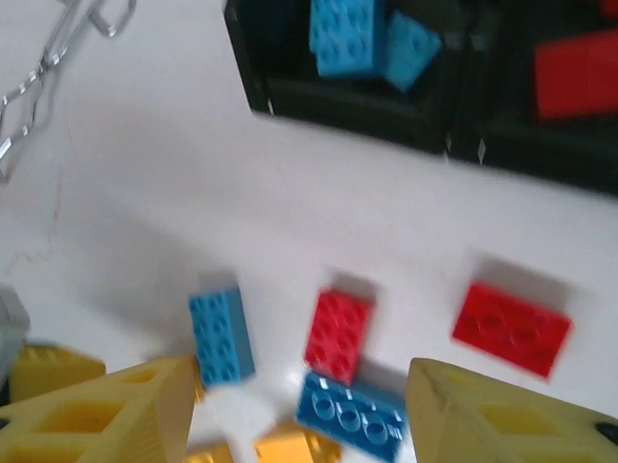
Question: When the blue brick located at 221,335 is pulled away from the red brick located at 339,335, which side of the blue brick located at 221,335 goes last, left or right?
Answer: Right.

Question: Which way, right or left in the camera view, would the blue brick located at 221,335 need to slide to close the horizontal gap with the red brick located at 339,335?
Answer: Right.

